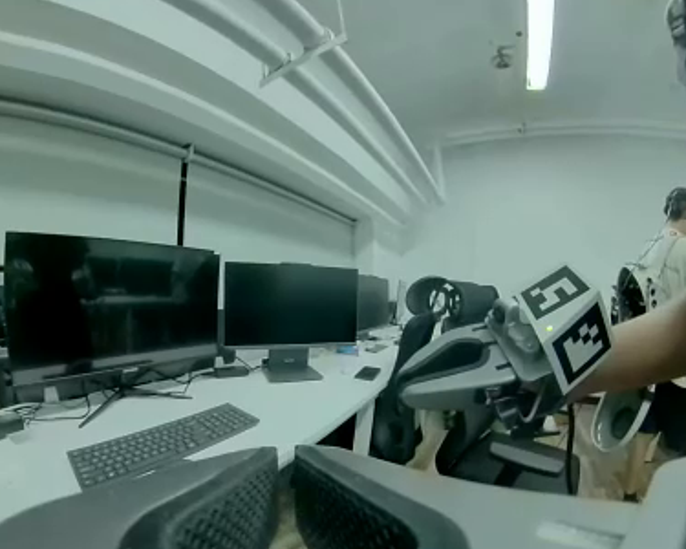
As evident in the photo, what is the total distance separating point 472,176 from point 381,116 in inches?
88.17

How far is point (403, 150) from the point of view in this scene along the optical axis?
6.061 ft

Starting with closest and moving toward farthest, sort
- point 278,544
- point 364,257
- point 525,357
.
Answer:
1. point 525,357
2. point 278,544
3. point 364,257

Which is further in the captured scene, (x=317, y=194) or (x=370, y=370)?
(x=317, y=194)

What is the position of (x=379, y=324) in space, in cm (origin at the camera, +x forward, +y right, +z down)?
(174.1, 23.6, 31.4)

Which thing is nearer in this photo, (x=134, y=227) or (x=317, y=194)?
(x=134, y=227)

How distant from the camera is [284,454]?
1.594ft

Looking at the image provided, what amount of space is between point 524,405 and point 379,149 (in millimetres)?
1895

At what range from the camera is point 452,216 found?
10.754 feet

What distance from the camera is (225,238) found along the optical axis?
4.650 feet

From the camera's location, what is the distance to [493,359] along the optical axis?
0.238 meters

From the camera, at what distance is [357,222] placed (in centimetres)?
268.9

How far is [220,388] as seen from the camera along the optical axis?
80.7 centimetres

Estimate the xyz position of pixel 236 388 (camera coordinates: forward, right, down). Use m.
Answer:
(0.822, -0.348, 0.382)

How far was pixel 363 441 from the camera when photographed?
0.993 meters

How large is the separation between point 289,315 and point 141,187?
0.875m

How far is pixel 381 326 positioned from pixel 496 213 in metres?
2.285

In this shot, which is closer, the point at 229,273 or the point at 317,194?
the point at 229,273

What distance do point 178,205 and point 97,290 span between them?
2.511 feet

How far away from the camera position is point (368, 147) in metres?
1.791

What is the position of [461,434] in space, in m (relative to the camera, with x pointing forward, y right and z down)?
(1.001, 0.508, 0.631)

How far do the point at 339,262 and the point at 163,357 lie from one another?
74.87 inches

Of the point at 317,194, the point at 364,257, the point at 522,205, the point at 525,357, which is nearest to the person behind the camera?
the point at 525,357
